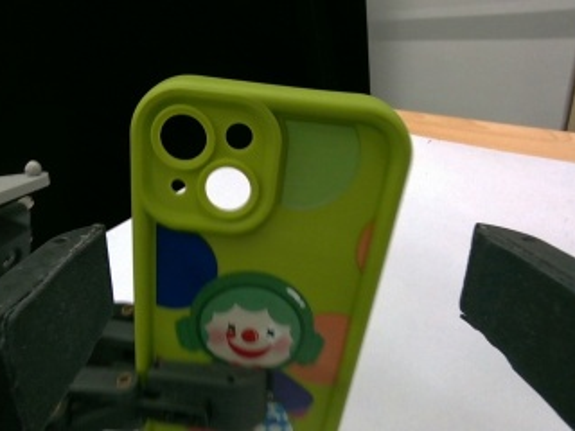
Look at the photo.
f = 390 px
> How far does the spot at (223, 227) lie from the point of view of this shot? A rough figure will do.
The depth is 0.11 m.
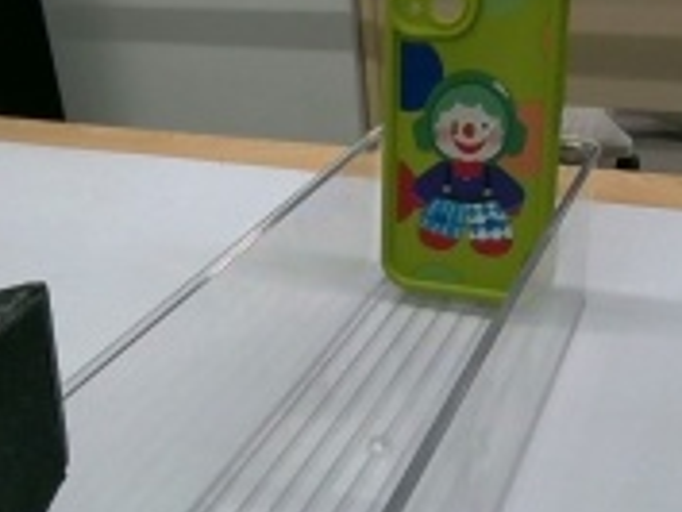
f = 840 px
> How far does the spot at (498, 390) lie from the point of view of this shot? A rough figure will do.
The depth is 0.24 m.
